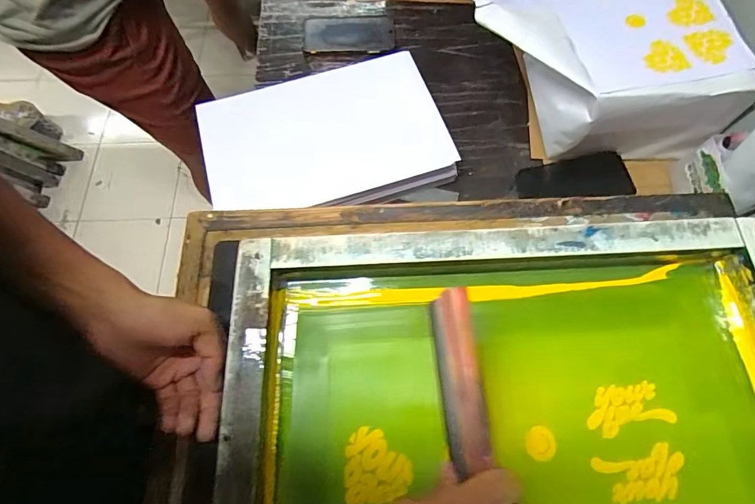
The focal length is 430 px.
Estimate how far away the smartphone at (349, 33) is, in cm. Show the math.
Edge pixels: (303, 37), (395, 35)
True size across the view ≈ 16.5 cm
Size in the image = √((395 − 303)² + (37 − 35)²) = 92 px
Distance = focal length × true size ÷ size in the image = 430 × 16.5 ÷ 92 = 77.1 cm
